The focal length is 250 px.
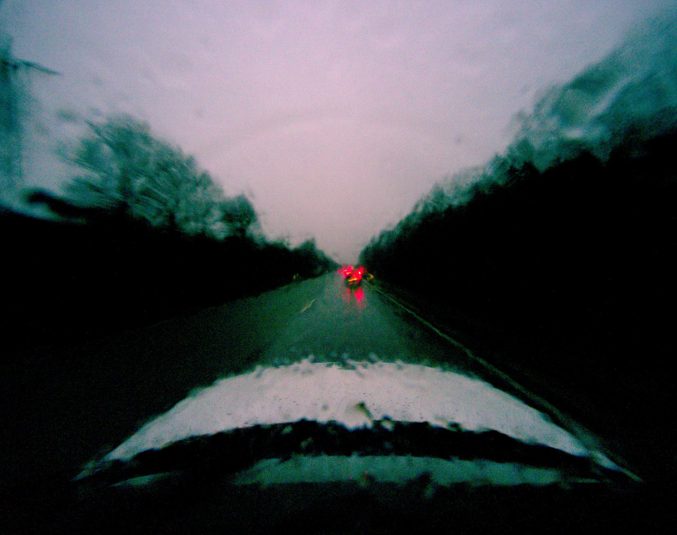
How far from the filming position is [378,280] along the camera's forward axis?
3072cm

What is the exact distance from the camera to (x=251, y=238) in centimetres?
3193

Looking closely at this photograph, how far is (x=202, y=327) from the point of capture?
266 inches

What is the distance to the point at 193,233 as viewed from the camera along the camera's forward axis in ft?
62.4

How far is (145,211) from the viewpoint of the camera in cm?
1666

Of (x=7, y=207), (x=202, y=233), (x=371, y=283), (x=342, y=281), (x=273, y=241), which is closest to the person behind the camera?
(x=7, y=207)

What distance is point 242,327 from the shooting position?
6.75 m

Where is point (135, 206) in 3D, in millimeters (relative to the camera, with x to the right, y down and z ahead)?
(-14096, -4004, 17216)

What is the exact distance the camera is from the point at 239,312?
30.2ft

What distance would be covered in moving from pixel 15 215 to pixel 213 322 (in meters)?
8.11

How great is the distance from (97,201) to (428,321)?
19089 mm

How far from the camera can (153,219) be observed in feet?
46.9

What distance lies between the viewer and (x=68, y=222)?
10.6 m

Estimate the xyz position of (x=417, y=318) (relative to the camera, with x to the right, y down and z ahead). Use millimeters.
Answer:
(2309, 1600, 7860)

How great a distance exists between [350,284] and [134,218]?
16.3 m

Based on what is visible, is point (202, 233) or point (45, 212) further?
point (202, 233)

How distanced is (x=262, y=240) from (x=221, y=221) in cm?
831

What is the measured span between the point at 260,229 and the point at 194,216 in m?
14.8

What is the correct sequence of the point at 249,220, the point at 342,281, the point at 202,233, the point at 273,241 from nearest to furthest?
the point at 202,233
the point at 342,281
the point at 249,220
the point at 273,241

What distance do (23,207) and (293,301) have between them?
10.9 m

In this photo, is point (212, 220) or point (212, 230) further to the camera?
point (212, 230)

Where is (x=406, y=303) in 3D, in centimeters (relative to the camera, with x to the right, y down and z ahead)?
(280, 163, 1118)
